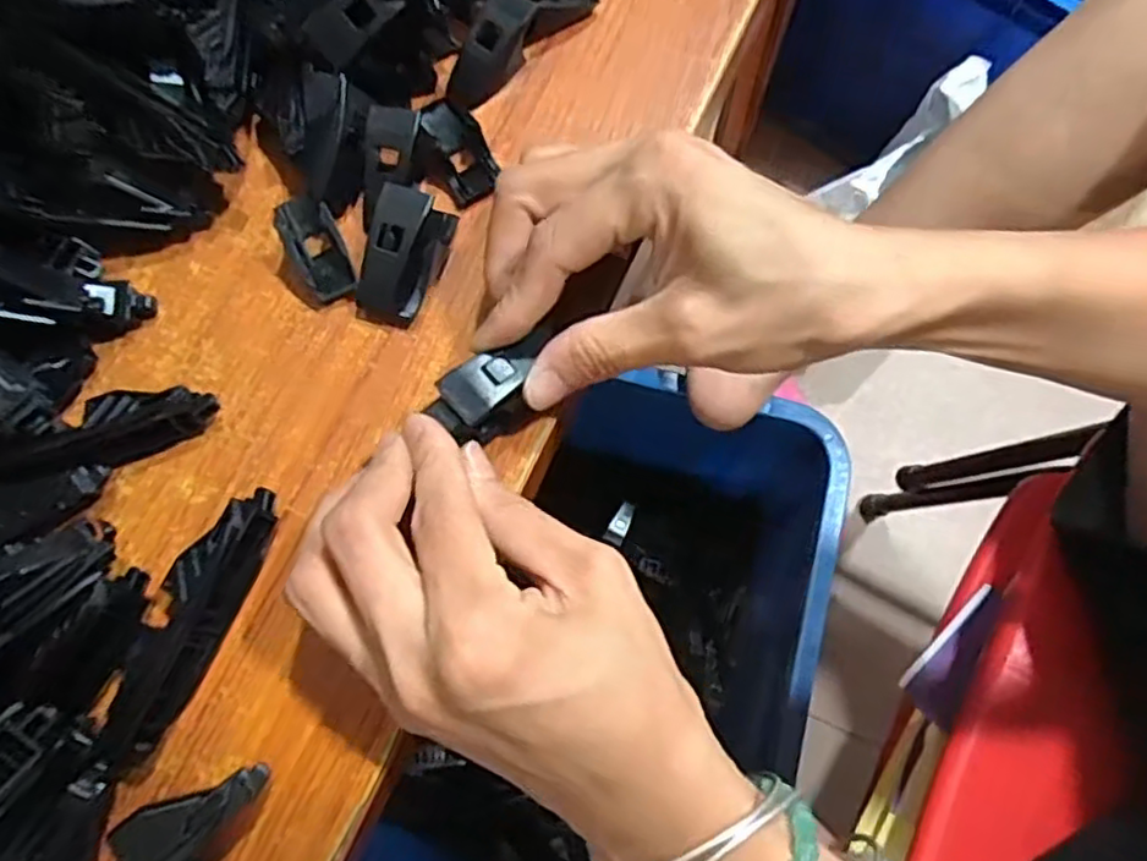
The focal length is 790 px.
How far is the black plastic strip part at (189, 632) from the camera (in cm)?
23.2
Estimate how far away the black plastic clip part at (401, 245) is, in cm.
26.8
